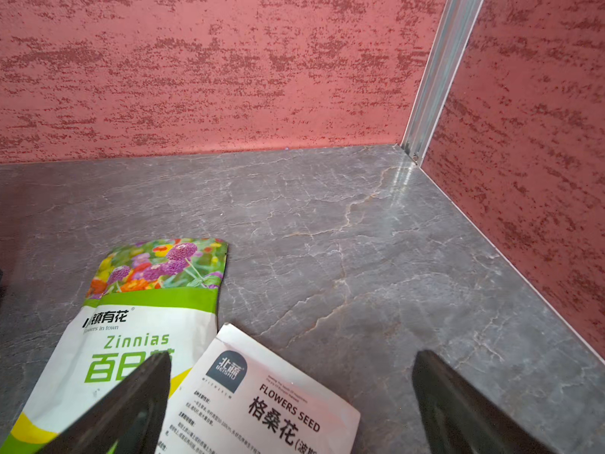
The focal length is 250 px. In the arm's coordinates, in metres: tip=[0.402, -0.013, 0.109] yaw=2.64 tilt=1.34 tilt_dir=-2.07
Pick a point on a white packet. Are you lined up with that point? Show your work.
White packet: pixel (263, 405)
Where the gripper would land if lowered vertically: (289, 437)
Offset right in the picture ≈ -0.018 m
Offset up in the picture ≈ 0.015 m
Picture right, in the arm's axes = (cos(yaw), sin(yaw)) = (cos(2.64), sin(2.64)) = (-0.877, 0.481)
Picture up, in the arm's axes = (-sin(yaw), cos(yaw)) = (-0.481, -0.877)
Move = offset right × picture right + offset up × picture up = -0.018 × (-0.877, 0.481) + 0.015 × (-0.481, -0.877) = (0.009, -0.022) m
Goal = tip + move = (0.402, -0.013) + (0.009, -0.022) = (0.411, -0.035) m
Length of the move = √(0.009² + (-0.022)²) = 0.024 m
Lined up (within 0.02 m)? 0.024 ≥ 0.02, so no
